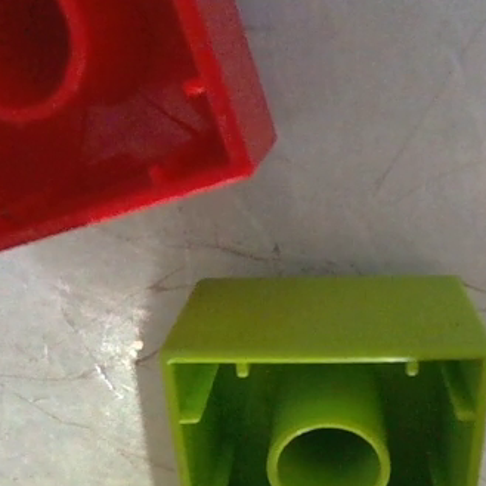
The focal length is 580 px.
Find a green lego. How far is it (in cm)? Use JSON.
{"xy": [328, 396], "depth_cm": 6.8}
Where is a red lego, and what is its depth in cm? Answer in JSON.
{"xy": [40, 101], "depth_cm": 4.8}
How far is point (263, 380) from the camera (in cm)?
7.8
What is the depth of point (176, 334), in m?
0.062
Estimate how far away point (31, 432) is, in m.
0.088
